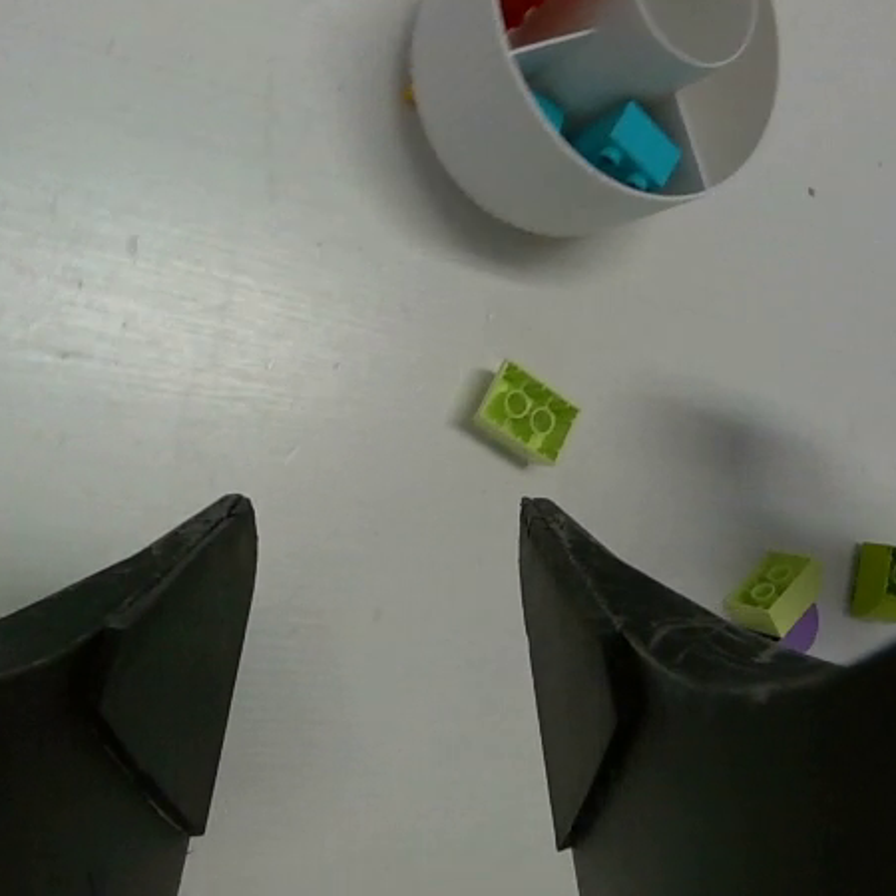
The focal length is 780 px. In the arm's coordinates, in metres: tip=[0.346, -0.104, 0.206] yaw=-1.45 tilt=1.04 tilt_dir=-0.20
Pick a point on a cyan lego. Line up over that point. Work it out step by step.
Cyan lego: pixel (624, 144)
Going straight down, the gripper lands at: (186, 496)
Error right in the picture: about 0.145 m
Error up in the picture: about 0.139 m
Picture right, in the arm's axes = (cos(yaw), sin(yaw)) = (cos(-1.45), sin(-1.45)) = (0.121, -0.993)
Picture up, in the arm's axes = (-sin(yaw), cos(yaw)) = (0.993, 0.121)
Move = error right * picture right + error up * picture up = 0.145 * (0.121, -0.993) + 0.139 * (0.993, 0.121) = (0.156, -0.127) m
Goal = tip + move = (0.346, -0.104) + (0.156, -0.127) = (0.502, -0.231) m
Distance to move = sqrt(0.156^2 + (-0.127)^2) = 0.201 m
Already lined up (within 0.02 m)? 0.201 >= 0.02, so no
